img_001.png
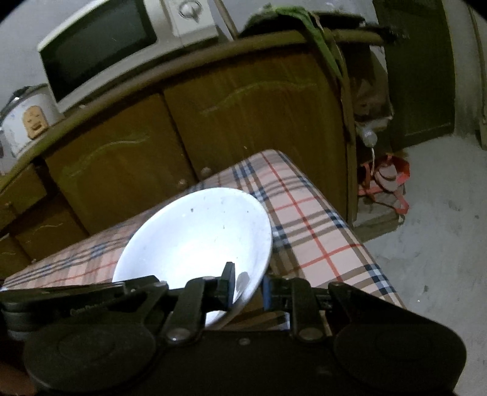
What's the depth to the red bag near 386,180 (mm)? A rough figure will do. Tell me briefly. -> It's 727 millimetres away.
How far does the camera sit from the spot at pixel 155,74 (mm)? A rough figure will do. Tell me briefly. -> Maybe 353 millimetres.
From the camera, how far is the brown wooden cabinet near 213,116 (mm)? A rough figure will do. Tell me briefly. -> It's roughly 425 millimetres from the lens.
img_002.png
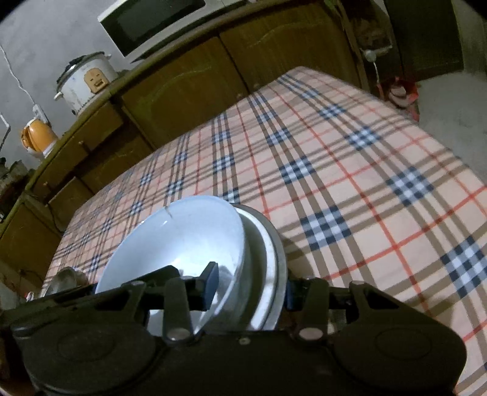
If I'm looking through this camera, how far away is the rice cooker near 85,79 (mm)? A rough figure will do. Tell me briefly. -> Estimated at 623 millimetres.
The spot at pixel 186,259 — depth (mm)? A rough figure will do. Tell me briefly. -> It's roughly 177 millimetres from the lens.
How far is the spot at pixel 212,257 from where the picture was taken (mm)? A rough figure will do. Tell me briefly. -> The depth is 168 millimetres.
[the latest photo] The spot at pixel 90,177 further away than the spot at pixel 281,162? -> yes
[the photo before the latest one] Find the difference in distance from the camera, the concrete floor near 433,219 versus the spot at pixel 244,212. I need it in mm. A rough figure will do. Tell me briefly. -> Close to 525 millimetres.
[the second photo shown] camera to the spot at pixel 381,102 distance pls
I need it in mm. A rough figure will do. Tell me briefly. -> 279 millimetres from the camera.
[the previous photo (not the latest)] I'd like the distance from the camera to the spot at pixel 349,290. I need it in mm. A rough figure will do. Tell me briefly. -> I'd estimate 79 millimetres.
